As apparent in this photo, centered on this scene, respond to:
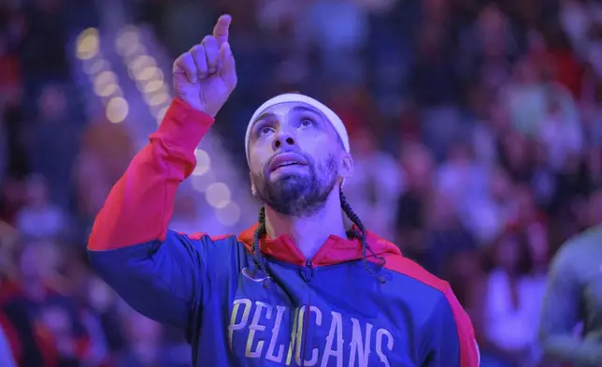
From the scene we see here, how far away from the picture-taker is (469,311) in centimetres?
637

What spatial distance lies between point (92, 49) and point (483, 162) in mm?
4075

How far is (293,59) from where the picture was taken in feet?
30.0

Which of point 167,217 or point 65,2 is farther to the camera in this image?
point 65,2

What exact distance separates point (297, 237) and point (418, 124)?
5700mm

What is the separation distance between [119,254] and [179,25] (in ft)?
24.9

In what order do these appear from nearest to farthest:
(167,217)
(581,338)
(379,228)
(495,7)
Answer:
(167,217) → (581,338) → (379,228) → (495,7)

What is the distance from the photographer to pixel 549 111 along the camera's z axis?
796 cm

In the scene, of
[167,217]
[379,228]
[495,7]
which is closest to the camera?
[167,217]

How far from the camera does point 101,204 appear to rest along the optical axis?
741 centimetres

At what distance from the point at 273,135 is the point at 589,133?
5739 millimetres

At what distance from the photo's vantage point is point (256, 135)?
293cm

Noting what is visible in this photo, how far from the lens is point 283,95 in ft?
9.96

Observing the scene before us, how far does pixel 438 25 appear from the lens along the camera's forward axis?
905 cm

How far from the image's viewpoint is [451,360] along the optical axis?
8.93ft

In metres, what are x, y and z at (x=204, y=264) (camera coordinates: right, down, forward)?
(-0.30, 0.25, 2.77)

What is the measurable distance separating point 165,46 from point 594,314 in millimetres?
6729

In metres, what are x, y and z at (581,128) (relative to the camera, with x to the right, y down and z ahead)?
(2.47, -0.48, 7.99)

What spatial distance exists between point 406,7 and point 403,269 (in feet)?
23.3

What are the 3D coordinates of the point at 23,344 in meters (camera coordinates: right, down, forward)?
(-1.78, 1.04, 5.84)

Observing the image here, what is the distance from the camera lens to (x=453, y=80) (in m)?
8.70

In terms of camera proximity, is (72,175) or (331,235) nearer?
(331,235)
